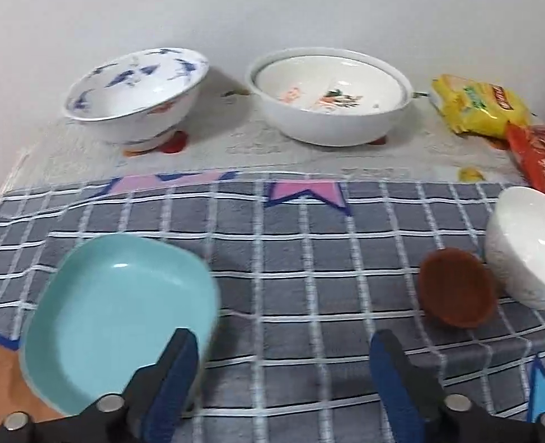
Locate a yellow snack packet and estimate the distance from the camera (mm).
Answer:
[479,105], 389 mm

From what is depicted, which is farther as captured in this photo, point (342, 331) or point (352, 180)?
point (352, 180)

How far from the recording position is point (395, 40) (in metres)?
0.442

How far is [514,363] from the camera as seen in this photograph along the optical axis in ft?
0.689

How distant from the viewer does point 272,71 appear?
0.418 m

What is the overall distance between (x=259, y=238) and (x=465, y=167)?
265 millimetres

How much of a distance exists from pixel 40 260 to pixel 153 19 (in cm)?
34.0

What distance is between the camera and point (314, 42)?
44.6cm

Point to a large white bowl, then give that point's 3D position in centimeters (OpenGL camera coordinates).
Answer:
[328, 94], at (7.6, 17.6, -44.9)

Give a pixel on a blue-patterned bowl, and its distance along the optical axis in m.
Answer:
(138,94), 0.431 m

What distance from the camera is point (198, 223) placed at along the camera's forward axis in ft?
1.002

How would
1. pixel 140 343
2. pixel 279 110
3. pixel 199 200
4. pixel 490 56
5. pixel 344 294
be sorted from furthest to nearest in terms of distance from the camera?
pixel 490 56, pixel 279 110, pixel 199 200, pixel 344 294, pixel 140 343

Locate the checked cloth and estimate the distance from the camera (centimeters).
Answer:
[289,250], 29.3 centimeters

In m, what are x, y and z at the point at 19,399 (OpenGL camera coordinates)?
(-0.201, -0.133, -0.188)

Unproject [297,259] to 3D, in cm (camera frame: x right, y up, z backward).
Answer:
(2.1, -3.2, -28.7)

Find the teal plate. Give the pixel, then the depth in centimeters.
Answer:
(121, 312), 23.9 centimeters

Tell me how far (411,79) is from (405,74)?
13 mm

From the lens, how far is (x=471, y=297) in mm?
241

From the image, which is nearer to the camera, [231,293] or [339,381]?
[339,381]

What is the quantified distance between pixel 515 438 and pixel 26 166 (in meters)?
0.536

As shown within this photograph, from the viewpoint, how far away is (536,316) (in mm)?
239

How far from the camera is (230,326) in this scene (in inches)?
9.41
